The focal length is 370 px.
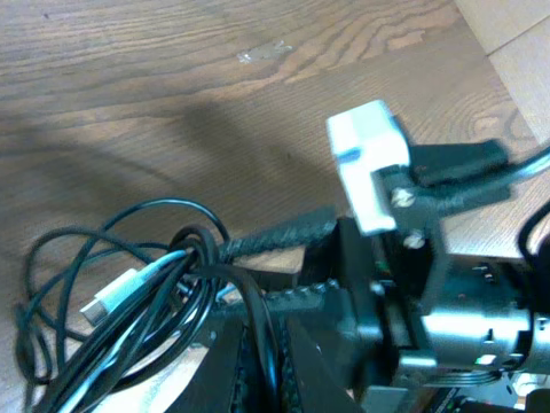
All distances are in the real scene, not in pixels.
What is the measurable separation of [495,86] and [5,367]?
2.700 ft

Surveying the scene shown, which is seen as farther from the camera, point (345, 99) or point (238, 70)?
point (345, 99)

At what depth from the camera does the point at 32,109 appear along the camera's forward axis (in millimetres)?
294

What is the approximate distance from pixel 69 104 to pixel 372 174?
28.6 cm

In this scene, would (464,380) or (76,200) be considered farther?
(76,200)

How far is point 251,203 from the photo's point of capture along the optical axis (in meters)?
0.370

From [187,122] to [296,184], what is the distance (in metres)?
0.131

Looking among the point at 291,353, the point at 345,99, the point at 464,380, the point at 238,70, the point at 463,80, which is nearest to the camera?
the point at 291,353

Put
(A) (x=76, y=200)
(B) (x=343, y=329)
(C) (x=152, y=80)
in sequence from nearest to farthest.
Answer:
(B) (x=343, y=329) → (A) (x=76, y=200) → (C) (x=152, y=80)

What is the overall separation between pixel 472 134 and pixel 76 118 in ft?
1.900

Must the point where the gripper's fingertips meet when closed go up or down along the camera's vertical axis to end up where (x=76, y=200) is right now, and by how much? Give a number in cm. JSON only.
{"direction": "up", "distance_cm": 3.9}

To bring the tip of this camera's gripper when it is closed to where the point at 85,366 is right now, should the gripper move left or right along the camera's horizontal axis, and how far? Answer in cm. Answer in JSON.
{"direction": "left", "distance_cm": 6.4}

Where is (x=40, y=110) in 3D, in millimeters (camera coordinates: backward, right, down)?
(-297, -192, -78)

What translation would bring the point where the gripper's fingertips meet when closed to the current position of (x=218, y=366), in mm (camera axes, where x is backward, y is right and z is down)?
(28, -6, -5)

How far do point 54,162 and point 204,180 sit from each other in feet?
0.414

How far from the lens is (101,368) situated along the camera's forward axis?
0.432ft

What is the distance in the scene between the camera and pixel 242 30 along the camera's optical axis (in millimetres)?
433

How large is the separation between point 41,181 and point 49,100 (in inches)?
2.86

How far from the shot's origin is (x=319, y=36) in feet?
1.630

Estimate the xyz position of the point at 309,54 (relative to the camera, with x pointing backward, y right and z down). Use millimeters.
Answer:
(-477, 44, -195)

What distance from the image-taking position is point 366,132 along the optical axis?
0.131 m

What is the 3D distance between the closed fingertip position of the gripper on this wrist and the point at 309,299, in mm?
60

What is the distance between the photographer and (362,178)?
0.131 meters

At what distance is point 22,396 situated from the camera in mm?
240

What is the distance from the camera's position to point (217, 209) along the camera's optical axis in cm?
35.0

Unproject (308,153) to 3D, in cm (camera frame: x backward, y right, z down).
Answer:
(-42.7, 3.8, -6.1)

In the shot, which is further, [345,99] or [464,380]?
[345,99]
